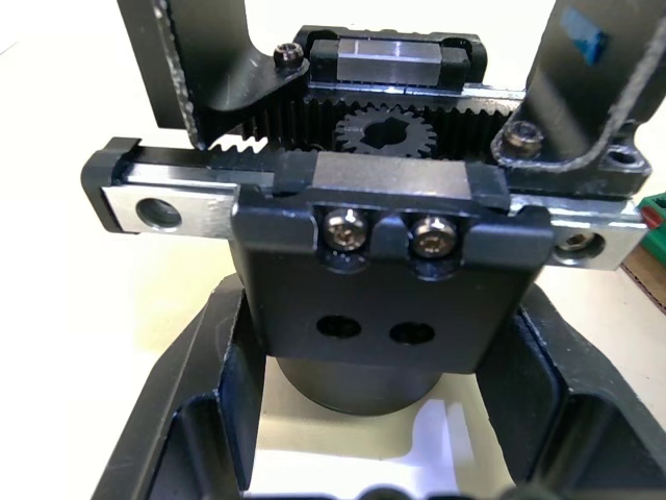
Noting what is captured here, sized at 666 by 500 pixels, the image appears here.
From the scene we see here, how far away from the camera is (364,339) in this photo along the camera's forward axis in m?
0.060

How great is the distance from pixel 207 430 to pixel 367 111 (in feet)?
0.180

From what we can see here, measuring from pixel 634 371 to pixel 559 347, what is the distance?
0.204 feet

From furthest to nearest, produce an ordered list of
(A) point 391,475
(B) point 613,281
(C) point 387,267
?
(B) point 613,281 → (A) point 391,475 → (C) point 387,267

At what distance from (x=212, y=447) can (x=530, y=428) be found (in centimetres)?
4.9

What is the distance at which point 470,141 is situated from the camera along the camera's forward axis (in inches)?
2.70

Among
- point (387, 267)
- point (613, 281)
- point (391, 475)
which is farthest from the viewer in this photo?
point (613, 281)

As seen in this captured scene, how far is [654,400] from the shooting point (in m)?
0.098

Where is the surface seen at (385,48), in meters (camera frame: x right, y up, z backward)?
(0.009, 0.034, -0.069)

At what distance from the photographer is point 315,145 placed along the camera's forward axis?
0.071 metres

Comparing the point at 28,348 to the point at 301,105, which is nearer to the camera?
the point at 301,105

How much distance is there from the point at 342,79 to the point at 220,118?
2.3 cm

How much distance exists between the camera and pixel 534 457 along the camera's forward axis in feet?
0.205

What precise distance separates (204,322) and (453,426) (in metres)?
0.062

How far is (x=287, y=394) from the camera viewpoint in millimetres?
98

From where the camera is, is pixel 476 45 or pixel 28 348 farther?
pixel 28 348

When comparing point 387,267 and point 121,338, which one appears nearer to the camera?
point 387,267

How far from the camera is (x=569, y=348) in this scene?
0.203ft

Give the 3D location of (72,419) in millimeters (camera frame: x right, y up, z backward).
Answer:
(-60, -39, -93)

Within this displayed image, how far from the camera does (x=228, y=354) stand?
2.46 inches

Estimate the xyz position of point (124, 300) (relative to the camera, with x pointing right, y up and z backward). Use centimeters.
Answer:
(-5.8, -1.5, -11.3)

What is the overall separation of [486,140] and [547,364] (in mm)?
37

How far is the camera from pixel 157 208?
0.195 feet
